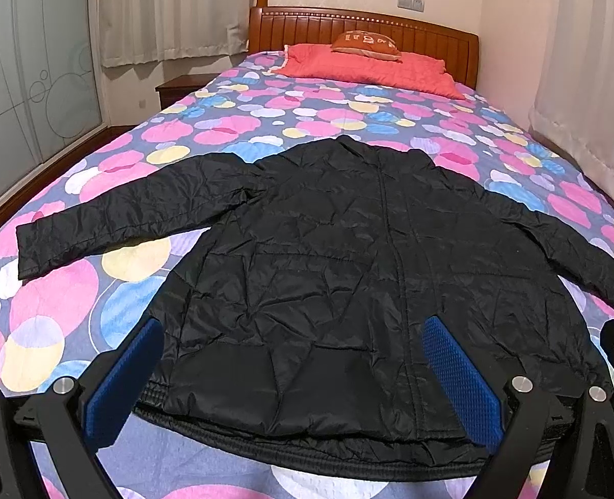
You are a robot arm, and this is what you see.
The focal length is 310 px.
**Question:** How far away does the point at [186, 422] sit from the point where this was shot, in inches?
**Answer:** 8.6 in

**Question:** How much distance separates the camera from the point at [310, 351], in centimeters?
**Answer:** 27.5 cm

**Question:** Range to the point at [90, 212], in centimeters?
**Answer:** 41.1 cm

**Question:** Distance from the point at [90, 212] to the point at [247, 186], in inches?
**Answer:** 10.4 in

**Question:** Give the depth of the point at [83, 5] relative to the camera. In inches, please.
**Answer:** 53.5 in

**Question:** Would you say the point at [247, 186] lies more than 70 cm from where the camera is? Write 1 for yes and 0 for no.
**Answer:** 0

